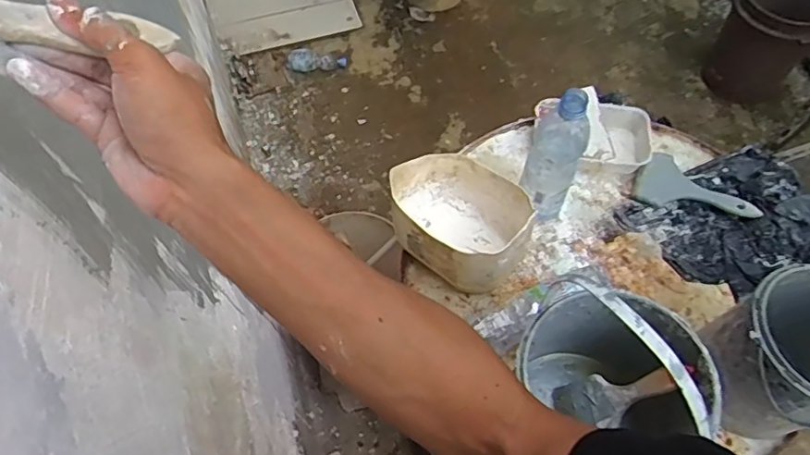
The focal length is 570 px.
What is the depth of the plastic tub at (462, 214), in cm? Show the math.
Edge pixels: (390, 213), (536, 213)
True size ~ 19.3 cm
Size in the image = 536 - 390 = 146 px
Distance from the camera = focal length * true size / size in the image = 570 * 19.3 / 146 = 75.3 cm
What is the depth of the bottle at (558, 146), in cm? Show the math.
Edge pixels: (581, 89), (537, 219)
True size ~ 17.8 cm
Size in the image = sqrt((581 - 537)**2 + (219 - 89)**2) = 137 px
Distance from the camera = focal length * true size / size in the image = 570 * 17.8 / 137 = 74.1 cm
